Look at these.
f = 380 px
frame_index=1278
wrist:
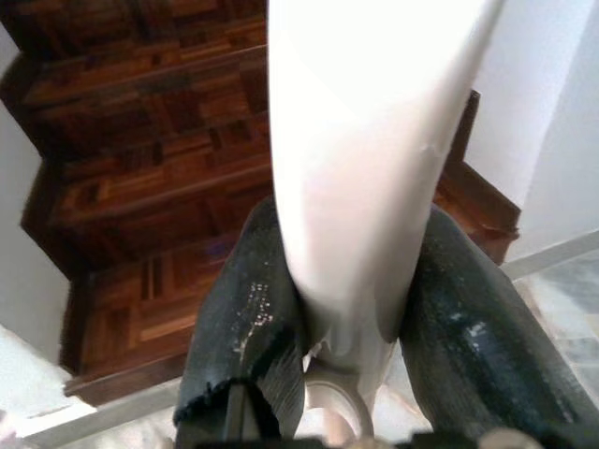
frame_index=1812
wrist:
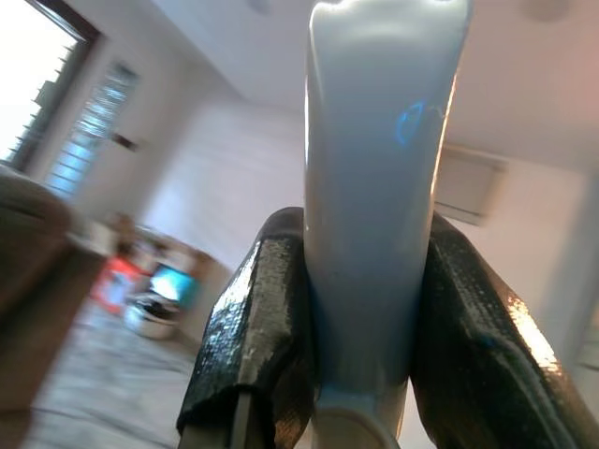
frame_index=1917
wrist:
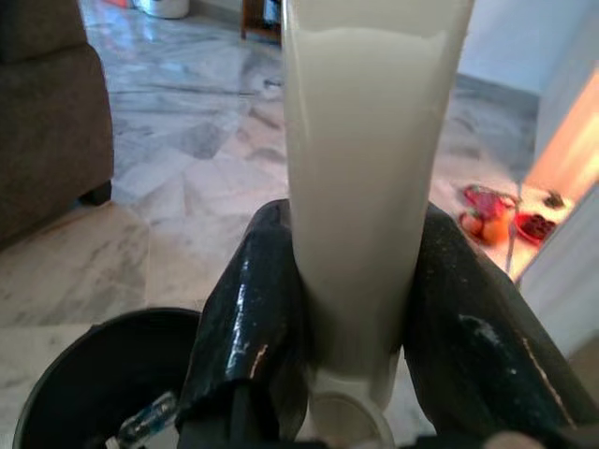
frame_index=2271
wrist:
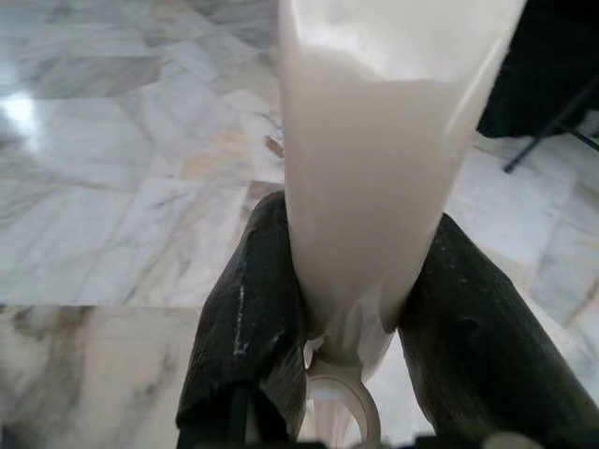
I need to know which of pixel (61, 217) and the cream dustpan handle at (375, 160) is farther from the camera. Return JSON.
{"estimate": "pixel (61, 217)"}
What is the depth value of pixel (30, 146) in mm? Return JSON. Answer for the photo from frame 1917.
{"estimate_mm": 831}
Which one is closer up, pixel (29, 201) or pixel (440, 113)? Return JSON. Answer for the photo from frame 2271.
{"estimate": "pixel (440, 113)"}
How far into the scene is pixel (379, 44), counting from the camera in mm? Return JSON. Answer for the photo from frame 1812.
{"estimate_mm": 62}
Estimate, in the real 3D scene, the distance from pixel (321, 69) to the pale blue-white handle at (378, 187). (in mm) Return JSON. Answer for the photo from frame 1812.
{"estimate_mm": 22}
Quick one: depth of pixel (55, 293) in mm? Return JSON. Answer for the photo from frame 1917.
{"estimate_mm": 888}
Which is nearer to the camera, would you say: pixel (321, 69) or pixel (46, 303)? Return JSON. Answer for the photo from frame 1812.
{"estimate": "pixel (321, 69)"}
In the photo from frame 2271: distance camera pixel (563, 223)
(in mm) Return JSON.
{"estimate_mm": 1037}
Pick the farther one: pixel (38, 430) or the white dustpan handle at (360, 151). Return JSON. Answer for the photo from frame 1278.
{"estimate": "pixel (38, 430)"}
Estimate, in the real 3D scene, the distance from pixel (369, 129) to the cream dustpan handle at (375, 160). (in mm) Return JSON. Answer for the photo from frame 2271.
{"estimate_mm": 6}
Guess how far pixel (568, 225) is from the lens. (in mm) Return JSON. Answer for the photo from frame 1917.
{"estimate_mm": 867}
